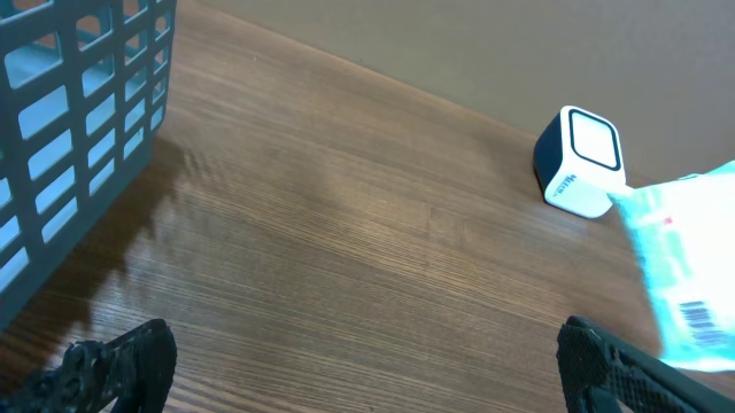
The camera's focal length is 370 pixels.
* **forward gap from fingertips along the gripper's axis to the teal wipes pack:** 13cm.
* **left/right shift for the teal wipes pack:** Right 19cm.
